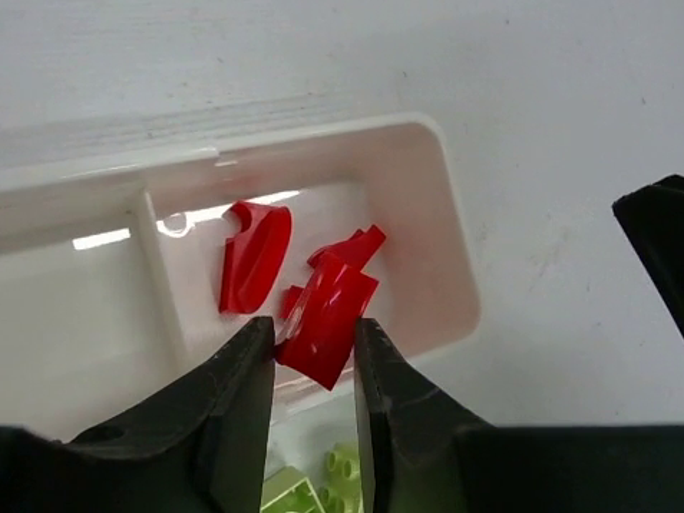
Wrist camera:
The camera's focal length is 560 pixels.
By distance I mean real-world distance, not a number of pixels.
(1) How far are the point at (x=72, y=264) and the point at (x=369, y=209) from each other?
Solution: About 136 millimeters.
(2) the depth at the point at (x=6, y=187)?
Solution: About 162 millimeters.
(3) Compared with the point at (x=443, y=86), is the point at (x=125, y=131) closer to the camera?
Solution: Yes.
(4) Depth reading at the point at (x=369, y=209)?
Solution: About 279 millimeters.
(5) Are the camera and the point at (x=72, y=264) less than 100 millimeters apart?
Solution: No.
(6) What's the range from the camera to the point at (x=214, y=108)?
Solution: About 254 millimeters.
(7) Work out how far the point at (x=440, y=192) is from the camera's viewpoint.
Solution: About 237 millimeters.
